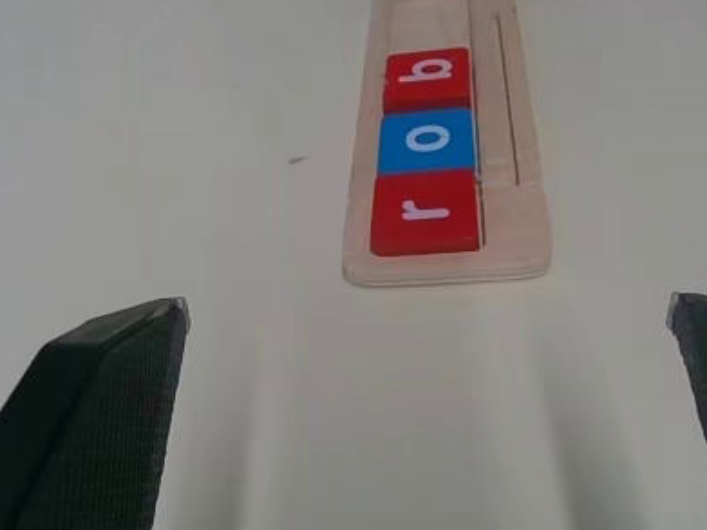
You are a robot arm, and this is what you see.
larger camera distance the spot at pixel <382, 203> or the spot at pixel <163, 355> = the spot at pixel <382, 203>
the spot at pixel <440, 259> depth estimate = 20.3 centimeters
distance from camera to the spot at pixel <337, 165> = 24.7 centimeters
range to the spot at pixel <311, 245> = 22.4 centimeters
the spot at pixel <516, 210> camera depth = 21.0 centimeters
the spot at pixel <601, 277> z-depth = 19.4 centimeters
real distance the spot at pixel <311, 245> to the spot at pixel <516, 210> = 6.4 centimeters
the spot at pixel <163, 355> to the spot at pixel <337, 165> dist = 15.9 centimeters
